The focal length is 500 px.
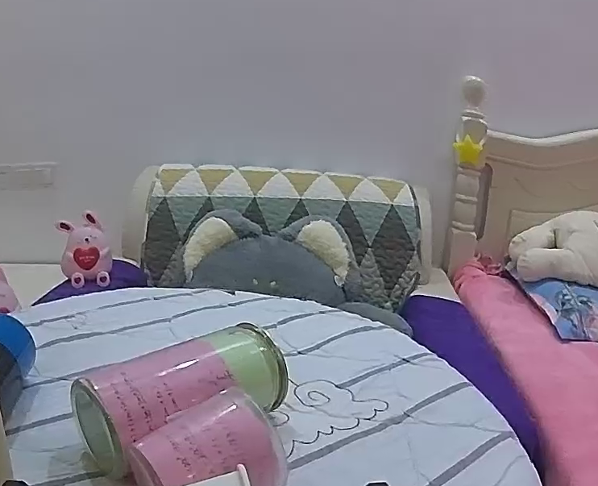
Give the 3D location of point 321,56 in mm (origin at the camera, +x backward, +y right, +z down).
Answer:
(-1263, 77, -497)

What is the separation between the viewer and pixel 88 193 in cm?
139.4

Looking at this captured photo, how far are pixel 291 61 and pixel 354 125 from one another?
232 millimetres

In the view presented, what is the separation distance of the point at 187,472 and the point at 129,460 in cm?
4.4

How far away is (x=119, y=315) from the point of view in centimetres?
49.6

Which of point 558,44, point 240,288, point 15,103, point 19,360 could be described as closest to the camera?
point 19,360

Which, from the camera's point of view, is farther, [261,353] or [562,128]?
[562,128]

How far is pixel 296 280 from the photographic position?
102.8 centimetres

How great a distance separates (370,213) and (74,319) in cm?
82.2

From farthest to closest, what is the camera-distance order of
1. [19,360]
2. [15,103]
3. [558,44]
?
[15,103], [558,44], [19,360]

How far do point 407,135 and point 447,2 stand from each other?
40.6 centimetres

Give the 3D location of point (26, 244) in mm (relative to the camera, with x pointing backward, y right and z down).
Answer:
(-1446, -870, -26)

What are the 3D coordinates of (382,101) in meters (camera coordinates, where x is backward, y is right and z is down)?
(-1.279, 0.230, -0.381)

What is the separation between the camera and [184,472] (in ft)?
0.700

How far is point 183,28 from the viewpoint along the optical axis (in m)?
1.261

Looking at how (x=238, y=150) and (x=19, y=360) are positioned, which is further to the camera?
(x=238, y=150)

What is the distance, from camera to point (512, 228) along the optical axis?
128.9 cm

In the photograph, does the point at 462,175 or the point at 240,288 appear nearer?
the point at 240,288

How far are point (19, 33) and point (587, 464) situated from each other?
1713 mm

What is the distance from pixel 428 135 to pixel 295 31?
0.434 meters

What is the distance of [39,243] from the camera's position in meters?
1.444

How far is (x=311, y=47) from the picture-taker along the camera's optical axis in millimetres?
1257

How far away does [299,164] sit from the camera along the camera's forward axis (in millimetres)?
1335
